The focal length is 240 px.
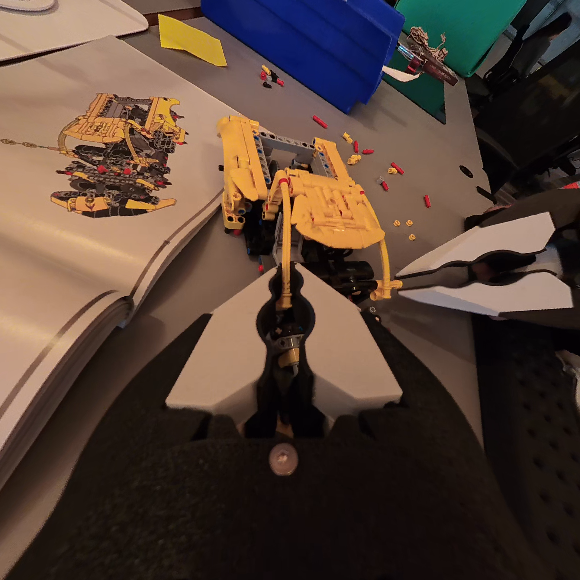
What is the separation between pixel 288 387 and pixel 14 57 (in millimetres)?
338

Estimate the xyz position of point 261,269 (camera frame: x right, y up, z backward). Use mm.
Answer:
(-22, 16, -191)

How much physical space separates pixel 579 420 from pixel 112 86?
21.04 inches

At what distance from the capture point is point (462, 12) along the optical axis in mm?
867

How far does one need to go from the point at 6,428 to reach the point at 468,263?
0.248 meters

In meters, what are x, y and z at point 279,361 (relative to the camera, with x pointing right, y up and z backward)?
(-0.007, -0.046, -0.157)

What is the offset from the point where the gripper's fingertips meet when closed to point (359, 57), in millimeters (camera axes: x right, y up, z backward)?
(96, 304, -181)

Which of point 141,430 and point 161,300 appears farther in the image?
point 161,300

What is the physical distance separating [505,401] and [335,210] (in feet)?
0.721

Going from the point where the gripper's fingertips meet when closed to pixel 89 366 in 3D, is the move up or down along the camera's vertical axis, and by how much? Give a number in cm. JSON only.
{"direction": "down", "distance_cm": 5.5}

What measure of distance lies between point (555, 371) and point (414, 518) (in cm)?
32.6

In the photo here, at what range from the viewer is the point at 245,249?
0.200 meters

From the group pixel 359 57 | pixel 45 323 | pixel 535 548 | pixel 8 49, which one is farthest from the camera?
pixel 359 57

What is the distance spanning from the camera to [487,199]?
0.463 m

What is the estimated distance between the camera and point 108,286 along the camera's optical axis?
0.126 m

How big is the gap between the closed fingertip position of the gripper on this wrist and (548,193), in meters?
0.180

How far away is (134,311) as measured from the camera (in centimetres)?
14.2

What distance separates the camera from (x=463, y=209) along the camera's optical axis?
401 millimetres

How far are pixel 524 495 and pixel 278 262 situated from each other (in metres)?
0.238

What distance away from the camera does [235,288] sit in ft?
0.593

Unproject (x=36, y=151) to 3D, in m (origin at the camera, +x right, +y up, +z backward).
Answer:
(-0.159, 0.087, -0.152)

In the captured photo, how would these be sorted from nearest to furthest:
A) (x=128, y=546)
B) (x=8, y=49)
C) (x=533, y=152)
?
(x=128, y=546)
(x=8, y=49)
(x=533, y=152)

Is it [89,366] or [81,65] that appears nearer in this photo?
[89,366]

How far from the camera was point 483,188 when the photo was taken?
48.4 centimetres

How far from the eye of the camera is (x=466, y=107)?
776 millimetres

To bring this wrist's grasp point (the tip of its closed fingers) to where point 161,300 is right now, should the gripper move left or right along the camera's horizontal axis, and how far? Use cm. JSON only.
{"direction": "left", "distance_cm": 8.3}

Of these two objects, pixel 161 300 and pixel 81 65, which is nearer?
pixel 161 300
